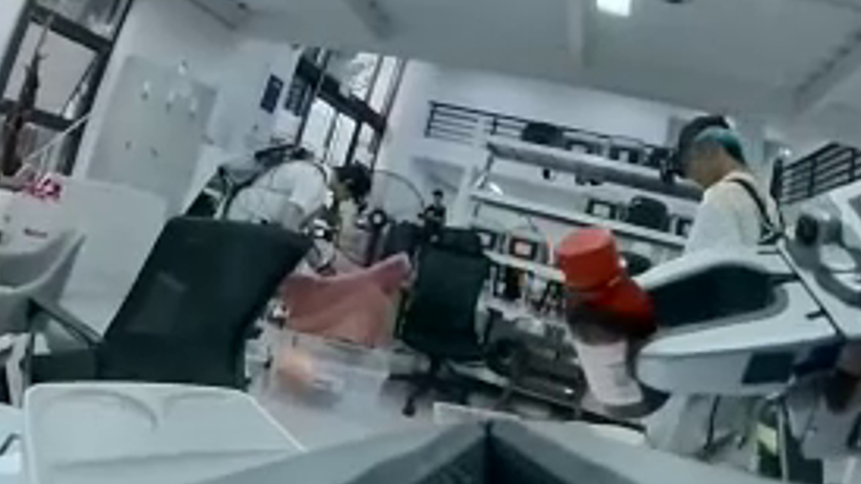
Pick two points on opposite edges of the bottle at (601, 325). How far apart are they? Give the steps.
True span ≈ 4.3 cm
Edges: (573, 335), (653, 307)
Span in pixels = √((653 - 573)² + (335 - 307)²) = 85 px
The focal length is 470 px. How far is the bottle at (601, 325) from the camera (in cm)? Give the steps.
Distance from the camera = focal length · true span / span in pixels = 470 · 4.3 / 85 = 23.8 cm
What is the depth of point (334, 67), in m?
4.470
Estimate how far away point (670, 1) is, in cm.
228.2
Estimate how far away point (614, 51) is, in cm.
381.1
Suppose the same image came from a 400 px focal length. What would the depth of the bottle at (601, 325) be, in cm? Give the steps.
Distance from the camera = focal length · true span / span in pixels = 400 · 4.3 / 85 = 20.2 cm
